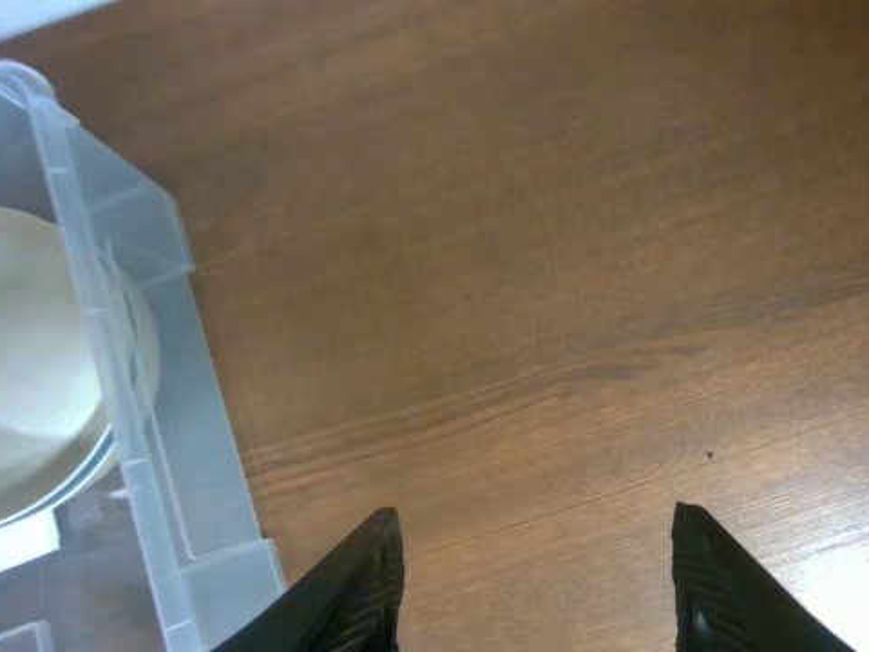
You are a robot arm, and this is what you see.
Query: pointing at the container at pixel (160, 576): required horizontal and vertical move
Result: 17.3 cm to the left, 15.3 cm down
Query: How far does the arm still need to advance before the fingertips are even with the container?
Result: 12.9 cm
